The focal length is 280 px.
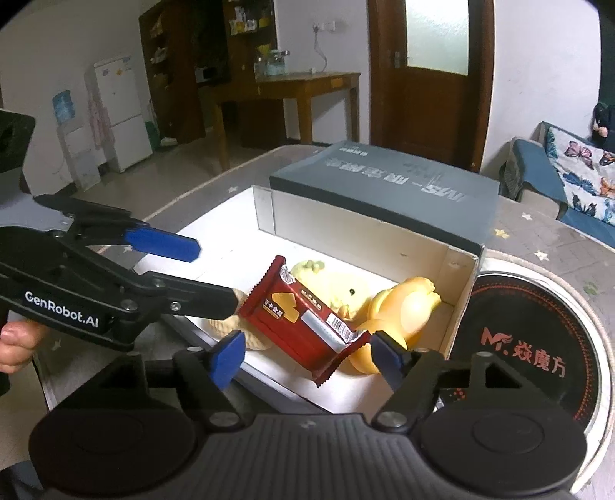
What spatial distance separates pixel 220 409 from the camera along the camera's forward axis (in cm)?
6.0

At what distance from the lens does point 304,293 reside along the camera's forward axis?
0.195 m

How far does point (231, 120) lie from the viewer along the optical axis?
3207 mm

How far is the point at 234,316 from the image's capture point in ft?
0.748

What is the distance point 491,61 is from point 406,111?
2.722 feet

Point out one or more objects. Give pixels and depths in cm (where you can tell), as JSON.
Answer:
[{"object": "orange rubber duck", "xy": [408, 308], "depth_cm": 21.0}, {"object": "yellow plush duck", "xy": [327, 285], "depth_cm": 23.3}, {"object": "beige knitted toy", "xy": [231, 327]}, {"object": "round black cooker plate", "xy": [531, 339], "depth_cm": 22.5}, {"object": "red snack packet", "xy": [304, 327], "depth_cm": 19.1}, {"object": "open white box", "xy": [365, 239], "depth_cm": 28.8}]

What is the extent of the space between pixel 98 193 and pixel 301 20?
2576 millimetres

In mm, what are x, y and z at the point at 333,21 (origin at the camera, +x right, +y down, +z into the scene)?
(200, -1794, 1527)

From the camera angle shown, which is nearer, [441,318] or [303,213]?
[441,318]

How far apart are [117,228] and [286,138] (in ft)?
8.386

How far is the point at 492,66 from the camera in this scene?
45.85 inches

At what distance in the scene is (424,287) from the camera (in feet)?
0.716

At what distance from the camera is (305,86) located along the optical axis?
126.5cm

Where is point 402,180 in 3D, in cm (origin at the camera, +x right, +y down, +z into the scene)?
(12.2, -10.7, 33.7)

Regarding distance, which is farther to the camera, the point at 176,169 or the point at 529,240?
the point at 176,169

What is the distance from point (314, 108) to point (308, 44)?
56.6 centimetres

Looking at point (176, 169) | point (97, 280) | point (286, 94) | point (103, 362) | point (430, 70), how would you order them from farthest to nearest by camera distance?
point (176, 169) → point (430, 70) → point (286, 94) → point (103, 362) → point (97, 280)

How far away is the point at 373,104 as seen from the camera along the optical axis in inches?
71.86
